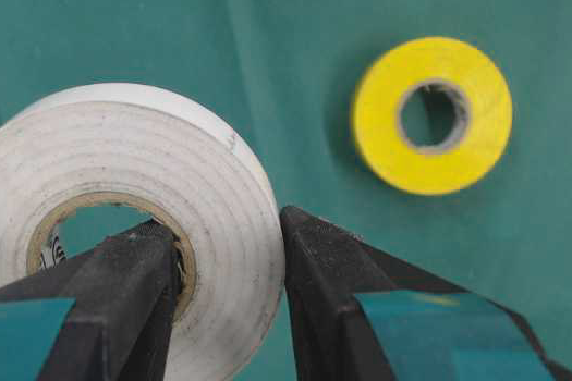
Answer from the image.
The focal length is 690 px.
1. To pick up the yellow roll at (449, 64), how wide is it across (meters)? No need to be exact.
0.08 m.
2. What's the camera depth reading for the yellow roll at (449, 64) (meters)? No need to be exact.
0.33 m.
